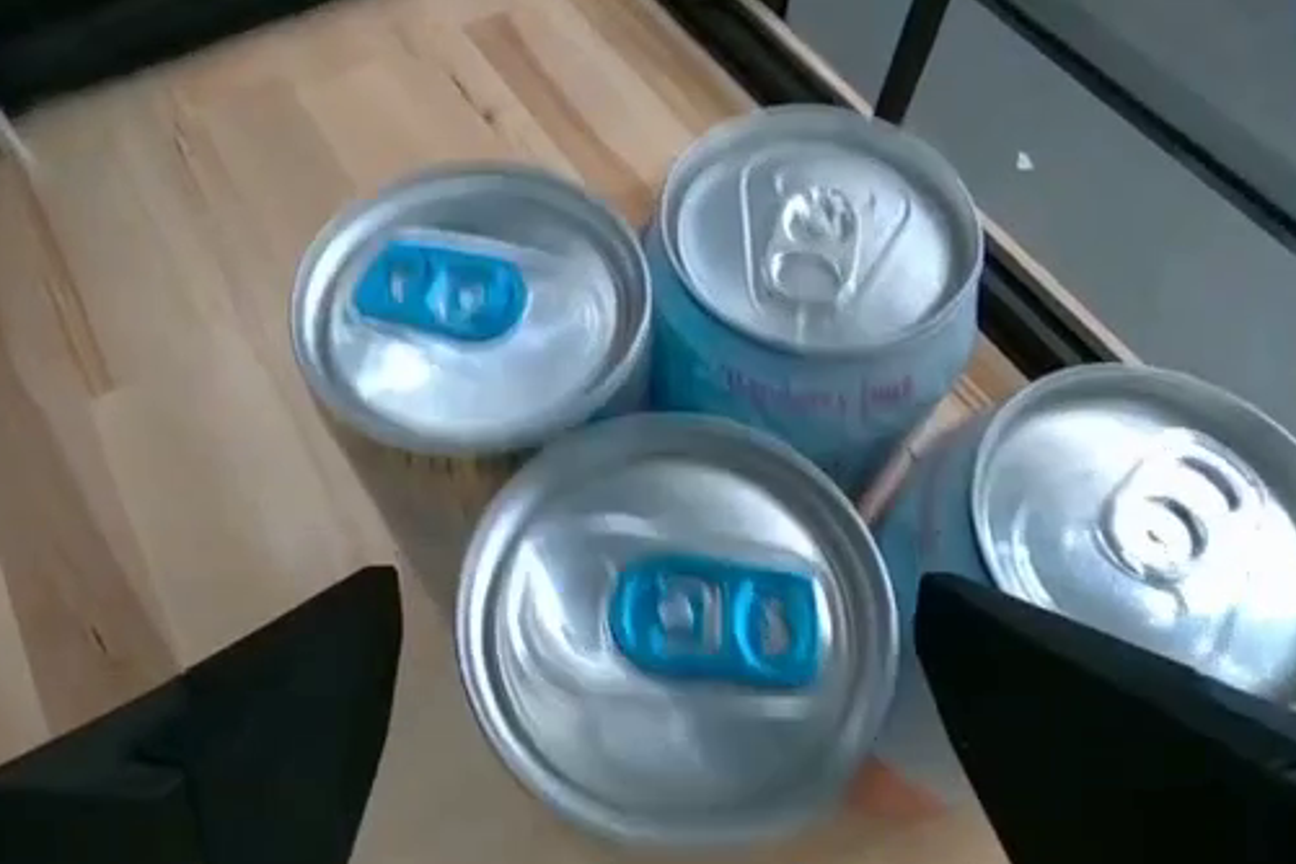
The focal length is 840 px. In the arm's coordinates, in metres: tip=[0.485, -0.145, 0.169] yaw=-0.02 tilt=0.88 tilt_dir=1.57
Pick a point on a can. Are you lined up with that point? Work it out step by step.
Can: at (679, 627)
Going straight down, the gripper lands at: (682, 600)
Error right in the picture ≈ -0.001 m
Error up in the picture ≈ -0.006 m
Picture right, in the arm's axes = (cos(yaw), sin(yaw)) = (cos(-0.02), sin(-0.02)) = (1.000, -0.020)
Picture up, in the arm's axes = (-sin(yaw), cos(yaw)) = (0.020, 1.000)
Move = error right × picture right + error up × picture up = -0.001 × (1.000, -0.020) + (-0.006) × (0.020, 1.000) = (-0.001, -0.006) m
New position = tip + move = (0.485, -0.145) + (-0.001, -0.006) = (0.484, -0.151) m
Distance to move = √((-0.001)² + (-0.006)²) = 0.006 m
Lined up (within 0.02 m)? 0.006 < 0.02, so yes
